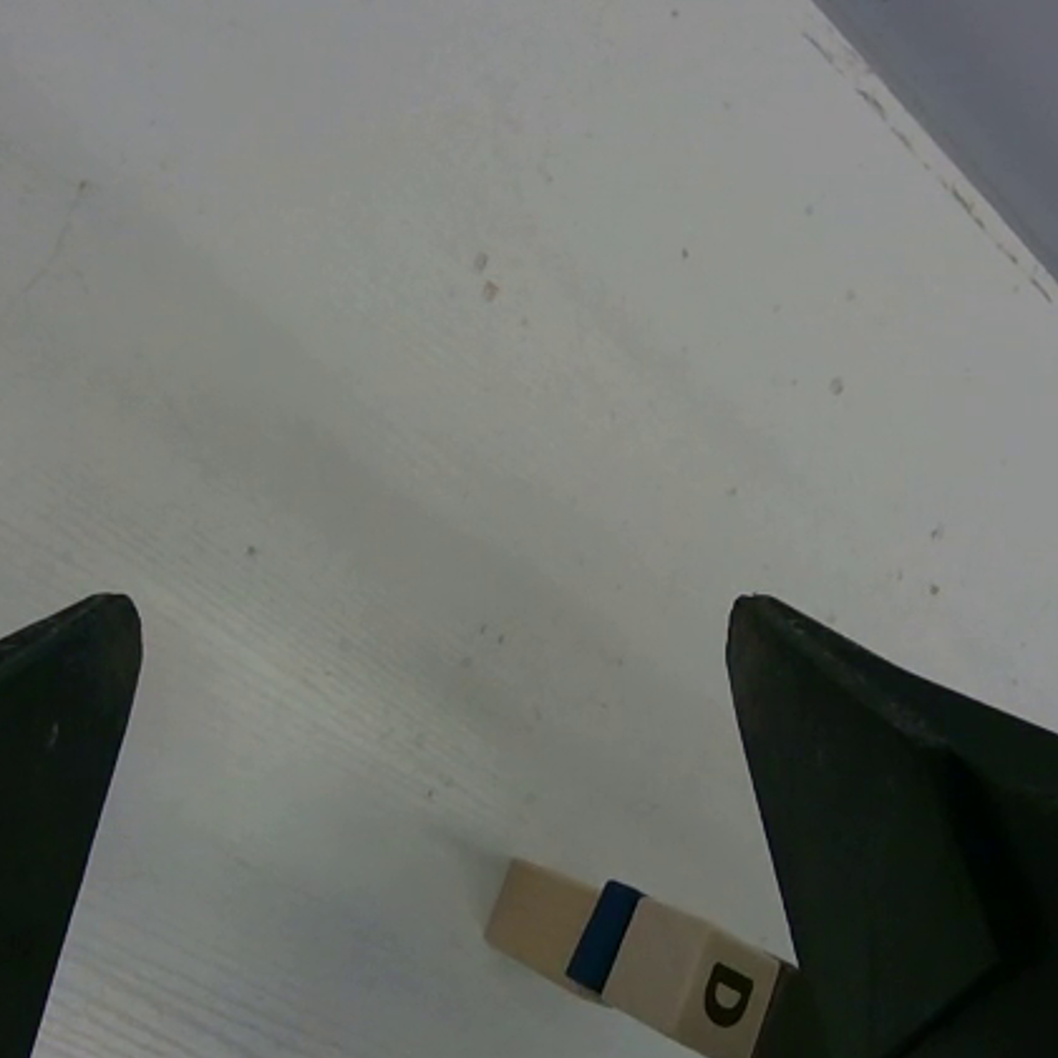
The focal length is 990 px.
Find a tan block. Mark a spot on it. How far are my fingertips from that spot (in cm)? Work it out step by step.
Where the fingertips would meet: pixel (422, 666), depth ≈ 14.8 cm
Tan block: pixel (693, 981), depth ≈ 26.8 cm
Forward = object depth - fingertip depth = 26.8 - 14.8 = 12.0 cm
Right of the fingertips ≈ 6.8 cm
Down from the fingertips ≈ 10.7 cm
Total distance = √(forward² + right² + down²) = √(12.0² + 6.8² + 10.7²) = 17.5 cm
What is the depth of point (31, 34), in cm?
31.6
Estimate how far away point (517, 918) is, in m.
0.34
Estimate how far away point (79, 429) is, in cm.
30.7
